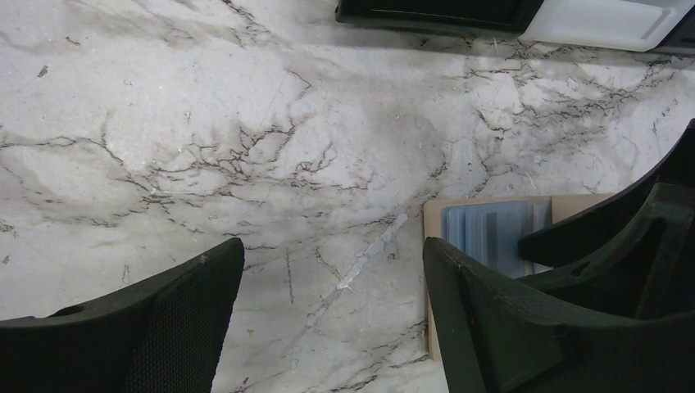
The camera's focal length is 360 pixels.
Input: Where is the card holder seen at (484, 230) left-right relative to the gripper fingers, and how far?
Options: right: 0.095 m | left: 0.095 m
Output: right: 0.095 m
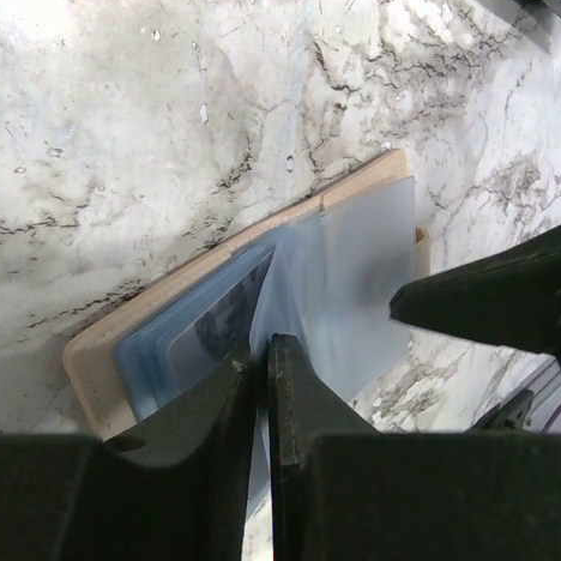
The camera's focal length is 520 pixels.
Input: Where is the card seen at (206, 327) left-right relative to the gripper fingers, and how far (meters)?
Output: left: 0.017 m
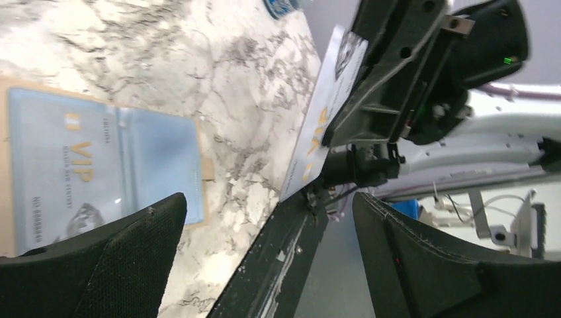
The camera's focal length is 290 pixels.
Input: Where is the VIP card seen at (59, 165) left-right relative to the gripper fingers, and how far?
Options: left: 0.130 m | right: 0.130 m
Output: left: 0.130 m
